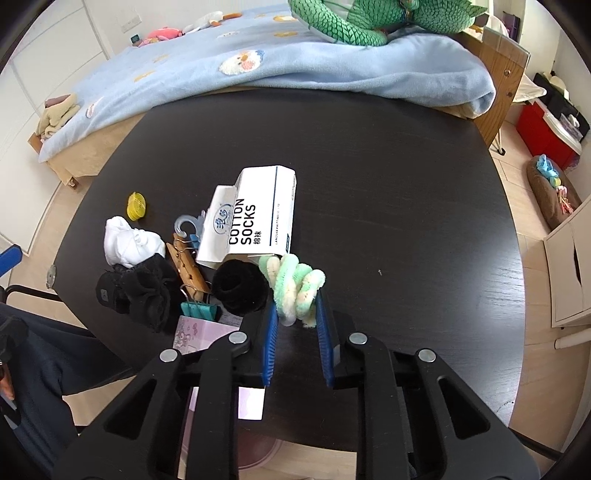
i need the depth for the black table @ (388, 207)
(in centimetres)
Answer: 17.8 centimetres
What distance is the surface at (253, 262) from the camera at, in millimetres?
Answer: 140 millimetres
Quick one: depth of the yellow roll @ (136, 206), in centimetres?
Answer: 19.5 centimetres
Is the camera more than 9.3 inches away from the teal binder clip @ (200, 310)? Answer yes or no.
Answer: no
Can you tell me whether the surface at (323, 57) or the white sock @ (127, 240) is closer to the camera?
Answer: the white sock @ (127, 240)
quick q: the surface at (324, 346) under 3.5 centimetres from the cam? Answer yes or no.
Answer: no
